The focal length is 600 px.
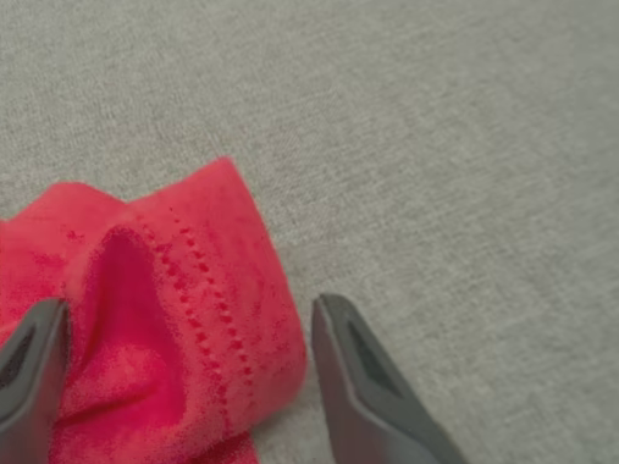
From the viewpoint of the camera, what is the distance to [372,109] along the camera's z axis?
149 mm

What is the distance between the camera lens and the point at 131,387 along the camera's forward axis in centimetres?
9.5

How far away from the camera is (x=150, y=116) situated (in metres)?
0.15

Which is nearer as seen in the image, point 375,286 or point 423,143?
point 375,286

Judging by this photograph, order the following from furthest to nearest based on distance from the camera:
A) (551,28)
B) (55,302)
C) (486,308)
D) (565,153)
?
(551,28) > (565,153) > (486,308) > (55,302)

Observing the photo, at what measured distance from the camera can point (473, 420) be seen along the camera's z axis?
3.98 inches

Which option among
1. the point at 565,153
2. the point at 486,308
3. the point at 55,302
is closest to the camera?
the point at 55,302

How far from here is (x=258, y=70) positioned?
162 mm

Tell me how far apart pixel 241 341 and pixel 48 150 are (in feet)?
0.28

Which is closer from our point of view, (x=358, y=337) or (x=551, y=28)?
(x=358, y=337)

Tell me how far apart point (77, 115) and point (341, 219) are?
0.08m

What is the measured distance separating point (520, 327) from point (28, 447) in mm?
83

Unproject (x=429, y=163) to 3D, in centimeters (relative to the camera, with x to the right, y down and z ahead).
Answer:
(2.5, -1.5, 13.7)

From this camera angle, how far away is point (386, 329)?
0.367ft

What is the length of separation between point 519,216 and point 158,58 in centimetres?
10.3

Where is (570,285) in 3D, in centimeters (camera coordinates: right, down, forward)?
(4.5, 1.0, 11.7)

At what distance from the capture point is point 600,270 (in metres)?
0.12

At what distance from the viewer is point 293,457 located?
0.10m

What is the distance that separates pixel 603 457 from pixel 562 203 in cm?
5.0

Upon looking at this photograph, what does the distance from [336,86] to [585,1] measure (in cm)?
6.8

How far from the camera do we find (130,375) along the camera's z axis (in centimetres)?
9.6

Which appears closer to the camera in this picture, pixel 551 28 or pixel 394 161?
pixel 394 161

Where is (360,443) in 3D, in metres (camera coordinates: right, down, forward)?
(0.007, 0.028, 0.081)
